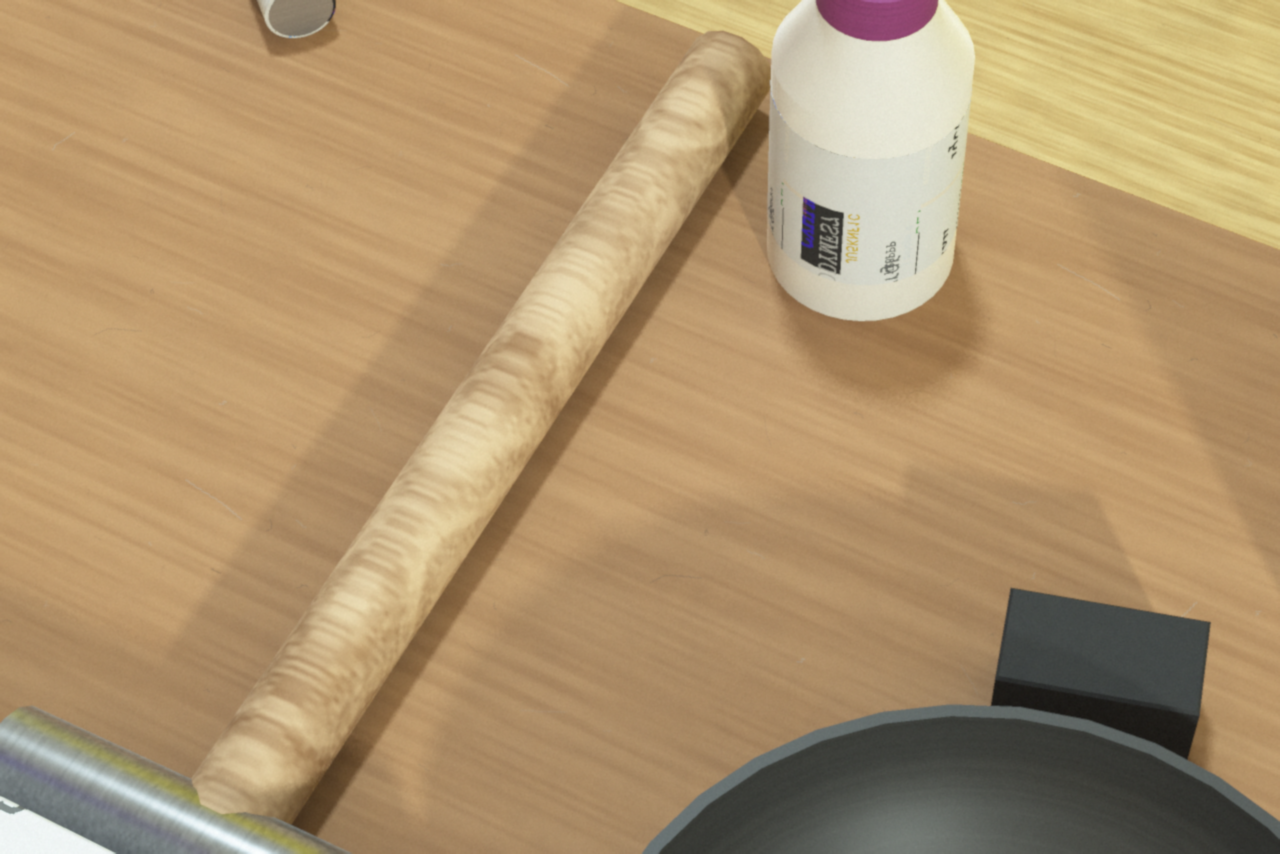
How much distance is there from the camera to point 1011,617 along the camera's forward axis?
2.118 feet

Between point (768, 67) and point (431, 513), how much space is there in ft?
0.57

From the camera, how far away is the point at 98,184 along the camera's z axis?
0.77 m

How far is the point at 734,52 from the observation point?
0.76 metres

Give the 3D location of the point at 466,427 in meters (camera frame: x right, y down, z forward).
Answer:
(-0.043, 0.000, 0.687)

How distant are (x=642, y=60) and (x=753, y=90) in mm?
46

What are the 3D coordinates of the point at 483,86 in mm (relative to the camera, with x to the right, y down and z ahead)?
(-44, -96, 790)

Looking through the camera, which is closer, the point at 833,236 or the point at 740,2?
the point at 833,236

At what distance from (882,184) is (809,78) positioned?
0.03 metres

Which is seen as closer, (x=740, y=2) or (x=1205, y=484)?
(x=1205, y=484)

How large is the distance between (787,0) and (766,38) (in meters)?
0.04

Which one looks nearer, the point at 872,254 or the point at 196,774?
the point at 196,774

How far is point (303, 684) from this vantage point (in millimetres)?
644

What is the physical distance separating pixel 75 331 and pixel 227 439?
5.7cm

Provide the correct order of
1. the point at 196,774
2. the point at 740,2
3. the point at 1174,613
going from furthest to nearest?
the point at 740,2, the point at 1174,613, the point at 196,774

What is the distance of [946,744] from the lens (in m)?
0.62

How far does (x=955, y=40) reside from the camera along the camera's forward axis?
68.2 cm

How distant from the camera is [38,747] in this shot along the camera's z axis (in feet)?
2.08

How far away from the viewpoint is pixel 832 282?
0.73 metres

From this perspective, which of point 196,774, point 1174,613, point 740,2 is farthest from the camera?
point 740,2

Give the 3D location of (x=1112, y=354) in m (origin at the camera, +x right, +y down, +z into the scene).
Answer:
(0.123, -0.019, 0.729)

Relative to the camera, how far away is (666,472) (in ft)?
2.33

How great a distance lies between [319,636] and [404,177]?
0.549 feet
